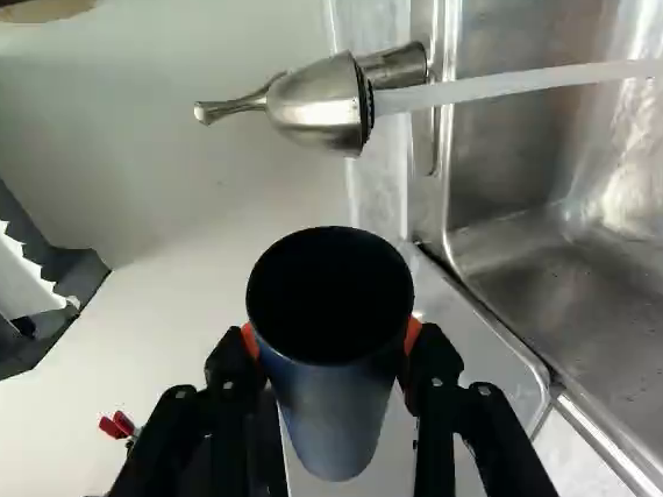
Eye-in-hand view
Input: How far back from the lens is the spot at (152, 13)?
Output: 0.341 m.
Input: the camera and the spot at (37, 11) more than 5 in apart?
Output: Yes.
